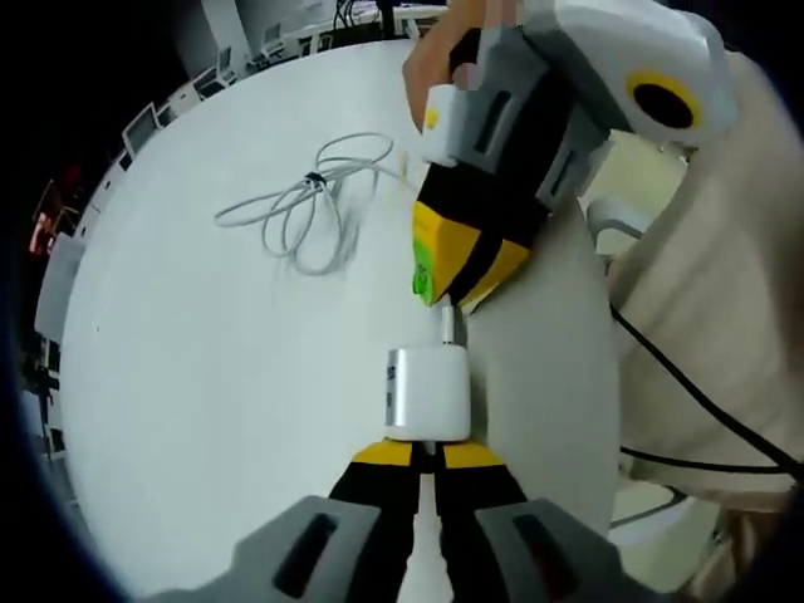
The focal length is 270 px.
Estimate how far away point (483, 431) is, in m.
0.128
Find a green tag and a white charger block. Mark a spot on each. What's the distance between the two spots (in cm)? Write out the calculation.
Green tag: at (422, 273), depth: about 12.9 cm
White charger block: at (429, 408), depth: about 9.8 cm
Gap across the image: about 5.6 cm
Depth gap = 12.9 - 9.8 = 3.1 cm
Distance = sqrt(gap across the image^2 + depth gap^2) = sqrt(5.6^2 + 3.1^2) = 6.4 cm
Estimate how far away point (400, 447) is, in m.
0.094
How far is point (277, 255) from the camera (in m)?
0.170
